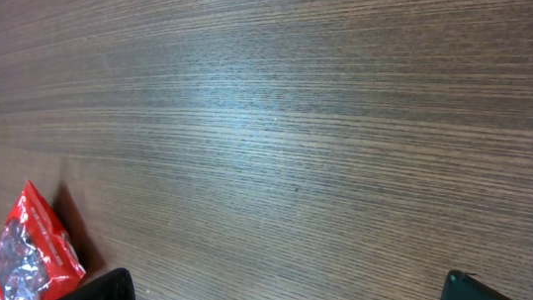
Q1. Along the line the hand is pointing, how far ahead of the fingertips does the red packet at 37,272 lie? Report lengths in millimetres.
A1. Something like 132 mm.

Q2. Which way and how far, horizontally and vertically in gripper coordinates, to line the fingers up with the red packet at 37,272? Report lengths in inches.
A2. The gripper should go 8.3 in left and 4.7 in down.

